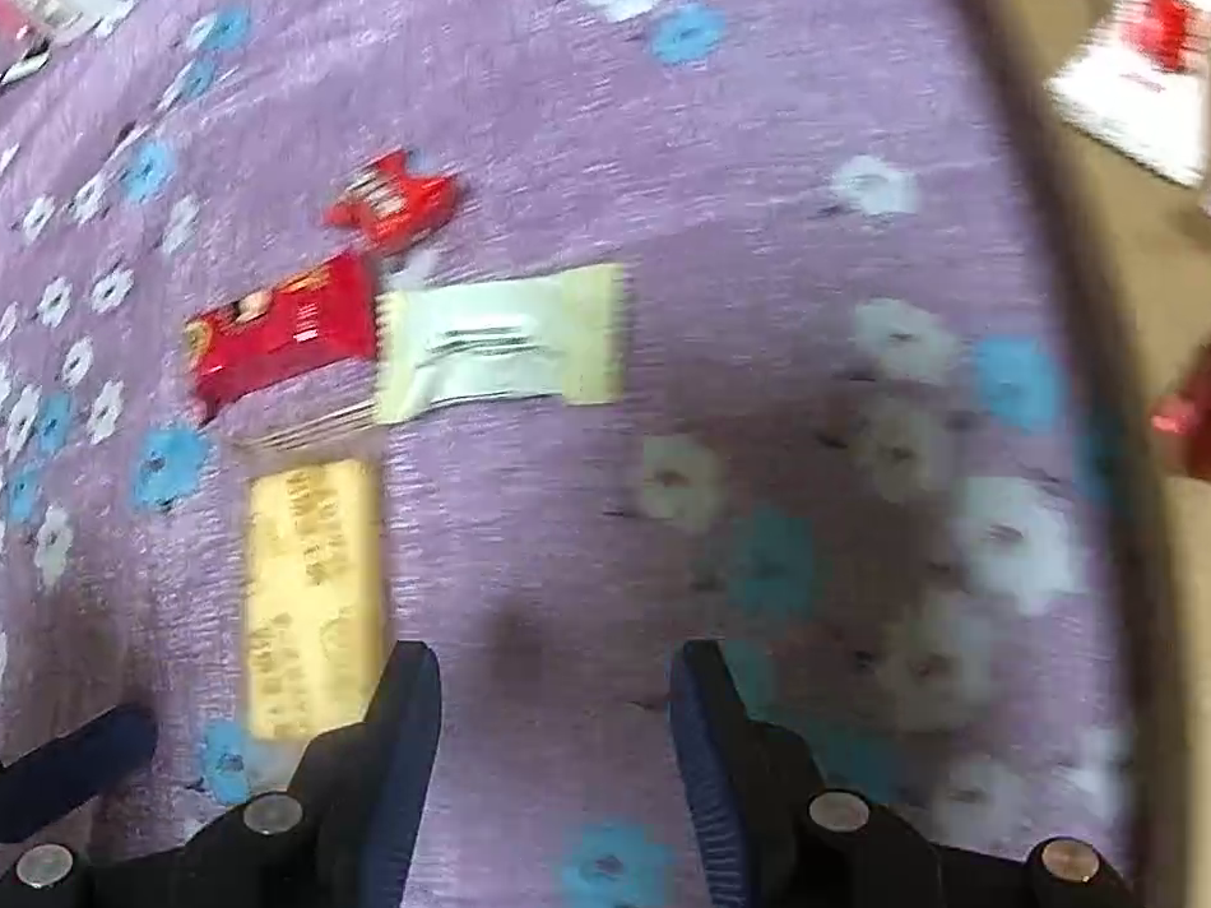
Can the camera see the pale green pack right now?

yes

